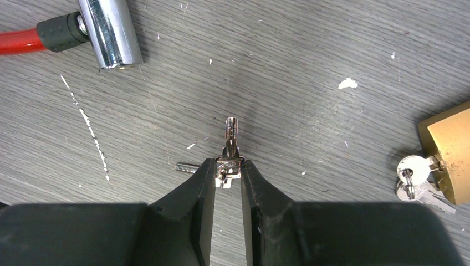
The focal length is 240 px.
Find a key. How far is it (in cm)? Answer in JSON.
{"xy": [418, 165], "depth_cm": 14.3}
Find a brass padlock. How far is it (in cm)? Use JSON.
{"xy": [444, 129], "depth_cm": 13.0}
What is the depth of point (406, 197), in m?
0.16
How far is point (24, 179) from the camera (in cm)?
18.9
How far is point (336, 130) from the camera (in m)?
0.15
